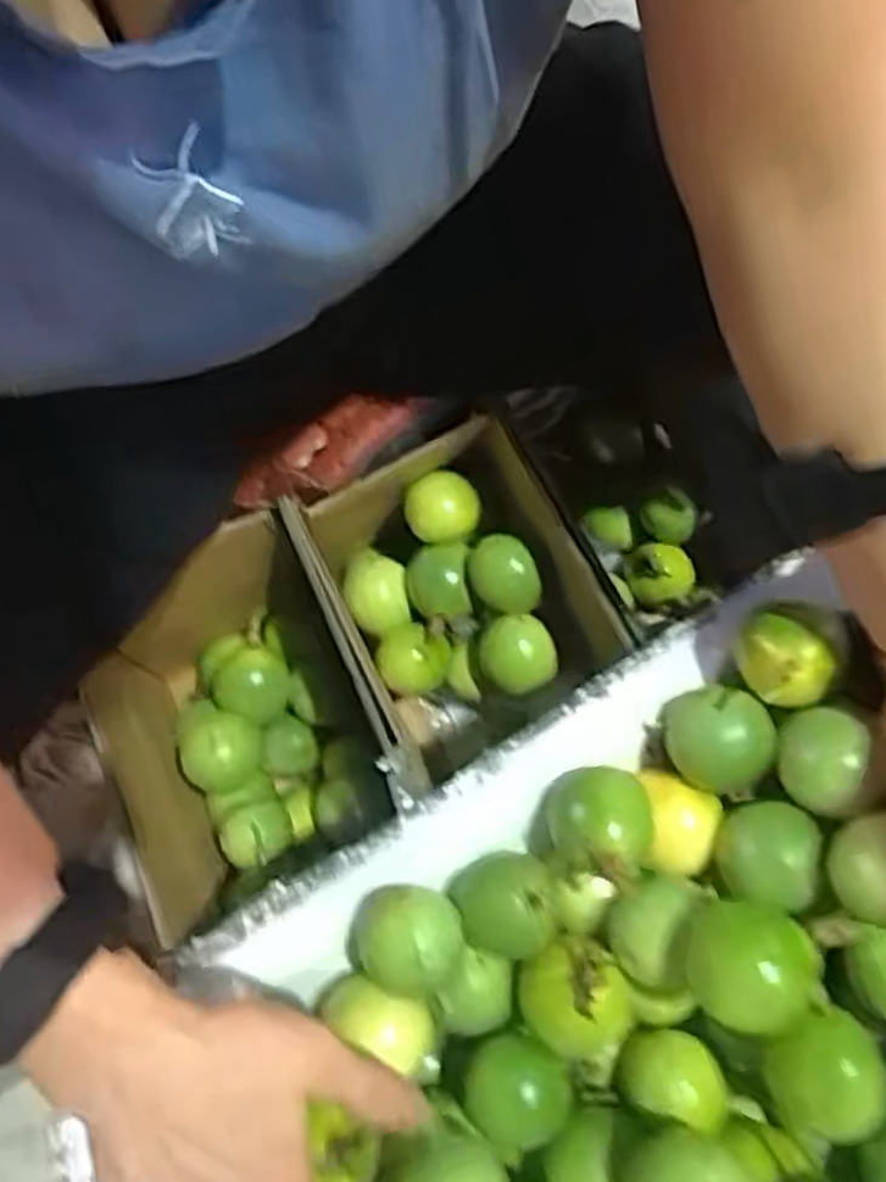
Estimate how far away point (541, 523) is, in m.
0.511
